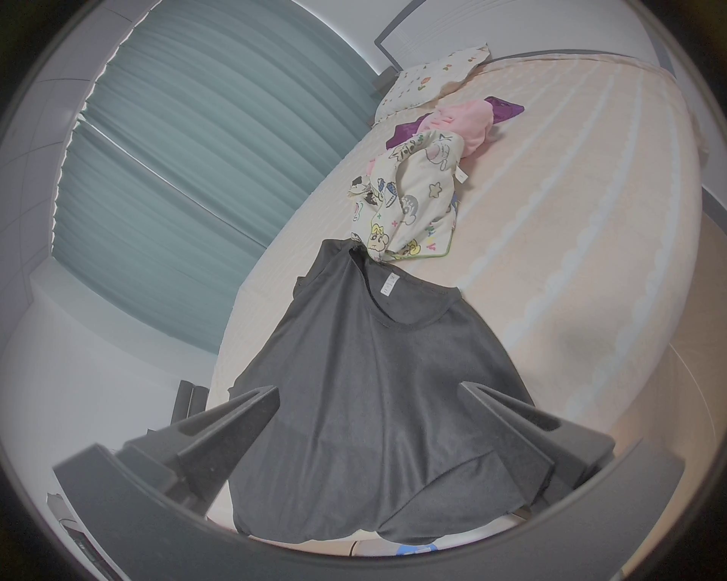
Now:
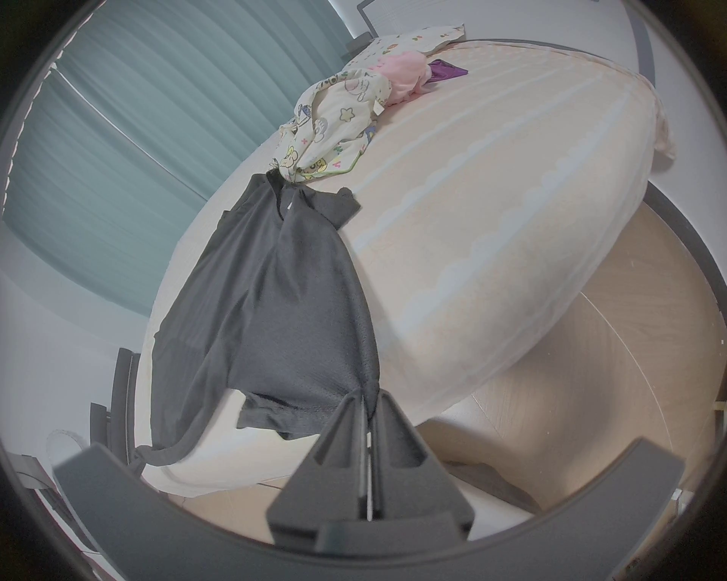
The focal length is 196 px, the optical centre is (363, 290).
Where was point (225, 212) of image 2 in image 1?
[300, 279]
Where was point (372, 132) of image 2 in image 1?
[456, 201]
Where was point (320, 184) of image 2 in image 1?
[413, 266]
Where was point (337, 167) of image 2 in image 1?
[432, 250]
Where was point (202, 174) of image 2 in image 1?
[257, 223]
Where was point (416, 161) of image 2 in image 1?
[525, 254]
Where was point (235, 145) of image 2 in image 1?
[286, 193]
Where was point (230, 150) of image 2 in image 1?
[282, 199]
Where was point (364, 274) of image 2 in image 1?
hidden
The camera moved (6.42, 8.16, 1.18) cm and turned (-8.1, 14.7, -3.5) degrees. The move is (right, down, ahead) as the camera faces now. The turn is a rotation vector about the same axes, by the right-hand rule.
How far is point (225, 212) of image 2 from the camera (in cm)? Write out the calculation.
Same point in image 1: (300, 279)
Lens distortion: too large to triangulate
Depth by eye ≈ 37.1 cm
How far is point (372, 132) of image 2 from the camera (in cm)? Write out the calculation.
Same point in image 1: (456, 201)
Lens distortion: too large to triangulate
Depth by eye ≈ 24.7 cm
